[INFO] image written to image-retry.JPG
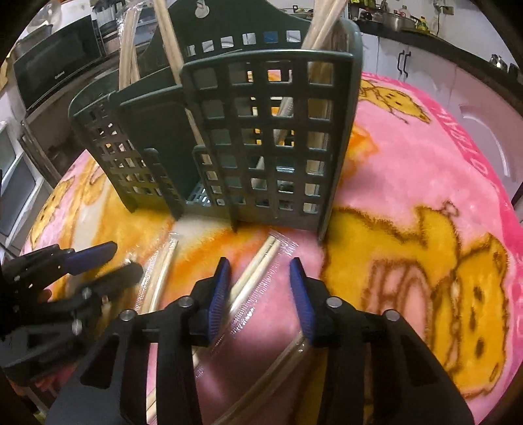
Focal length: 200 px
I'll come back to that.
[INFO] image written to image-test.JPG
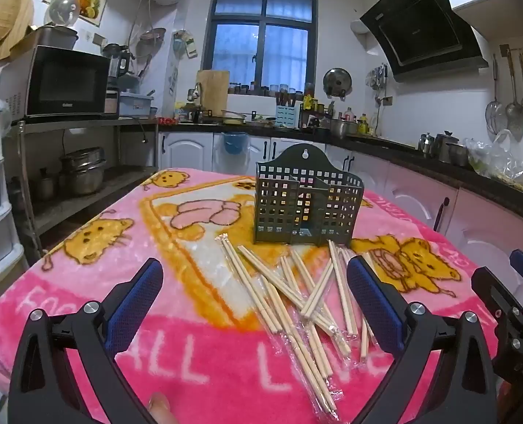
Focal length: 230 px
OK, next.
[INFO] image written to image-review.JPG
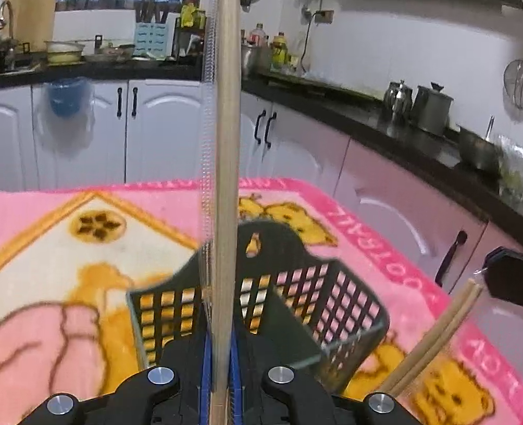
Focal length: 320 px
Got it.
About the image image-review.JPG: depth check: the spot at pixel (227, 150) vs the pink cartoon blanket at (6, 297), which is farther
The pink cartoon blanket at (6, 297).
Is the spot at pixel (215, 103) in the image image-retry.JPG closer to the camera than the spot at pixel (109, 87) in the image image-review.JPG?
Yep.
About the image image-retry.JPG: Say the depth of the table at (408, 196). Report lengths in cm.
13.5 cm.
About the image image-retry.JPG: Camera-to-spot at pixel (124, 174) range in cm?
12.9 cm.
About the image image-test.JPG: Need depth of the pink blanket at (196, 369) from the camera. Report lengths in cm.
14.7 cm.
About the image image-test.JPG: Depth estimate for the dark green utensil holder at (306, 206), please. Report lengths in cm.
38.0 cm.
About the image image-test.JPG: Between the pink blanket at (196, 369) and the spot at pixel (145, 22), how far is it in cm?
230.7 cm.
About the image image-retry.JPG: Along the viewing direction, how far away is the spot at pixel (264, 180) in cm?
10.8 cm.
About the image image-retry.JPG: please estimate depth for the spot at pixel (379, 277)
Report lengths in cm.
10.5 cm.
